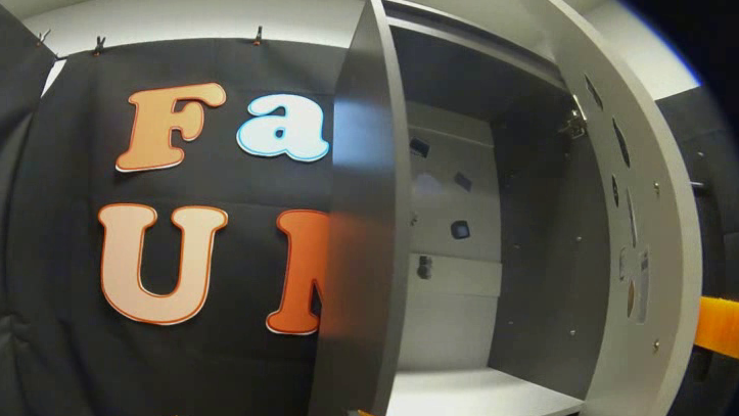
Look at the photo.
Q1. What's the camera depth reading for pixel [433, 397]? Answer in mm.
A1. 392 millimeters

Q2. Order pixel [425, 66] and pixel [387, 239] by distance to the camera: which is closest?
A2. pixel [387, 239]

Q3. Is pixel [418, 83] out past 1000 millimeters from the camera?
A3. no

Q4. How far into the scene is pixel [439, 197], counting from the camera? Answer in mm.
A4. 658 millimeters

Q5. Estimate depth: pixel [171, 233]. Answer in mm.
A5. 627 millimeters

Q6. At what distance from the camera does pixel [2, 223] appear? Answer in mm.
A6. 434 millimeters

Q7. What's the length of the vector from pixel [2, 223] to pixel [439, 197]? Answer in mm.
A7. 1064 millimeters

Q8. Any idea how far pixel [425, 66] is from pixel [171, 233]? Answer in mm.
A8. 657 millimeters

